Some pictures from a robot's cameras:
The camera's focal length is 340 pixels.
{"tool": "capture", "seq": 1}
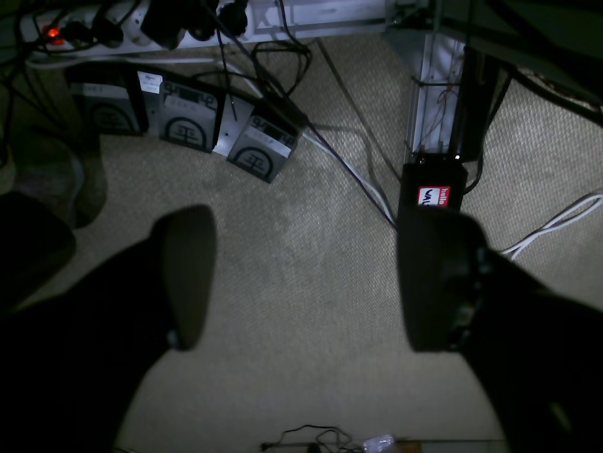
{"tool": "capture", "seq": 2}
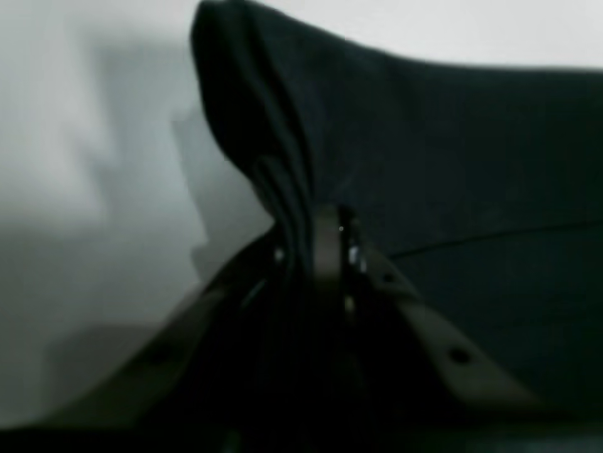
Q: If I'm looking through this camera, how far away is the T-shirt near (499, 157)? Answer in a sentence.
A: Its depth is about 15 cm.
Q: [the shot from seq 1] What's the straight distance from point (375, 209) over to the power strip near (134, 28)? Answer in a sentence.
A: It's about 51 cm.
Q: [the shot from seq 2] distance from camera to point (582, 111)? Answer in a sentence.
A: It's roughly 15 cm from the lens.
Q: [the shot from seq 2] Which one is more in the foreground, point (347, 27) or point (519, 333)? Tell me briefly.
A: Should be point (519, 333).
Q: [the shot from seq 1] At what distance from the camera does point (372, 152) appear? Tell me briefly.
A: About 64 cm from the camera.
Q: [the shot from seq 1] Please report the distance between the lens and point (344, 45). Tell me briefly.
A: About 55 cm.
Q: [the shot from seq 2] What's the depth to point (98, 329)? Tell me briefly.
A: Looks like 16 cm.
